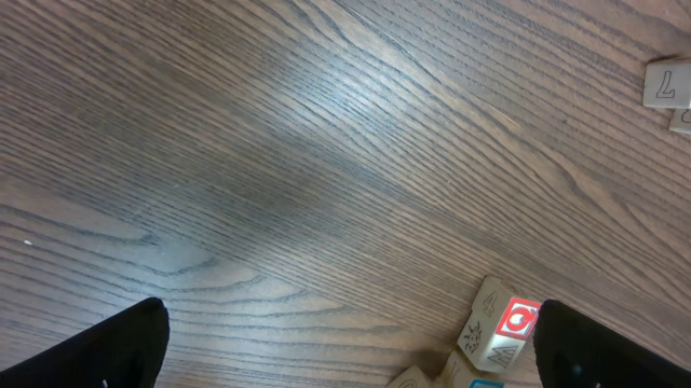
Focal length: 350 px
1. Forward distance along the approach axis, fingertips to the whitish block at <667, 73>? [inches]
6.7 inches.
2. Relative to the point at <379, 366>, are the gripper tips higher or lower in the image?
Higher.
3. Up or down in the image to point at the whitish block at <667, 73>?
Up.
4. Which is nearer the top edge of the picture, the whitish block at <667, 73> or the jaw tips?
The whitish block at <667, 73>.
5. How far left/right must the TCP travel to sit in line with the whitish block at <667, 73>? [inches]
Right 8.3 inches.
